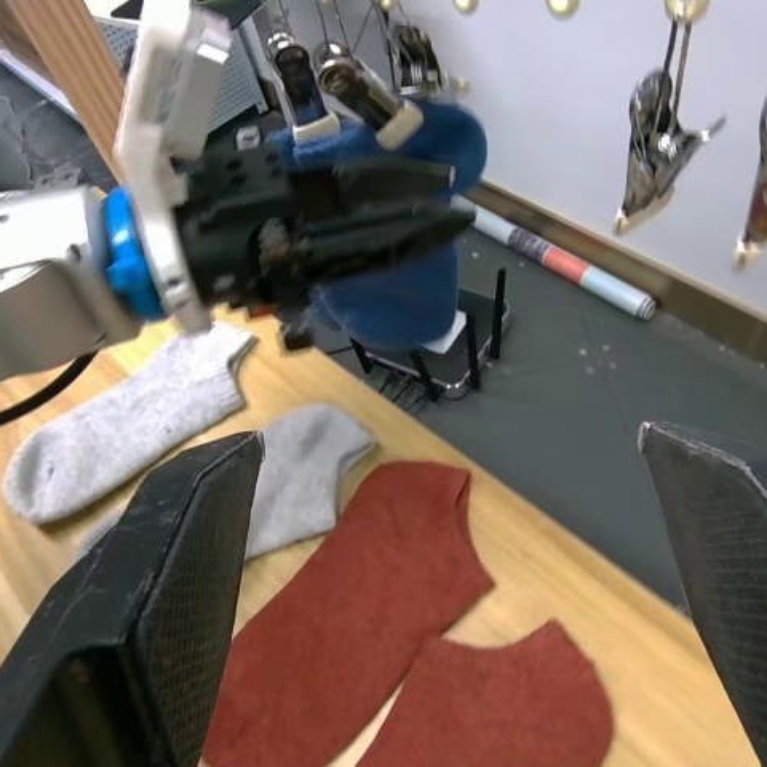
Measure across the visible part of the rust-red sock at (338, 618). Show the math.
Actual size ≈ 7.8 cm
Endpoints: (294, 578), (403, 677)
Size in the image = √((403 − 294)² + (677 − 578)²) = 147 px
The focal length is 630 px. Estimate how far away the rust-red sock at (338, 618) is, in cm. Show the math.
Depth = focal length × actual size ÷ size in the image = 630 × 7.8 ÷ 147 = 33.4 cm
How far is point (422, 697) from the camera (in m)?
0.296
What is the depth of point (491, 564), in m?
0.333
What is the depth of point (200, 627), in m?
0.073
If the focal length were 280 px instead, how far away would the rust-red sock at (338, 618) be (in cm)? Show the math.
Depth = focal length × actual size ÷ size in the image = 280 × 7.8 ÷ 147 = 14.9 cm
